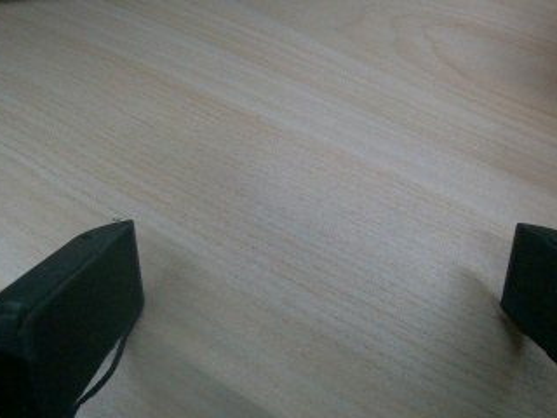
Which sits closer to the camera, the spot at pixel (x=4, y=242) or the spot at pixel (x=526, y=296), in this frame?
the spot at pixel (x=526, y=296)
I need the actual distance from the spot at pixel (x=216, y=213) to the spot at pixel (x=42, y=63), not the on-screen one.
93mm
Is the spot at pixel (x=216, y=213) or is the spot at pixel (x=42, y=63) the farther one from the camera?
the spot at pixel (x=42, y=63)
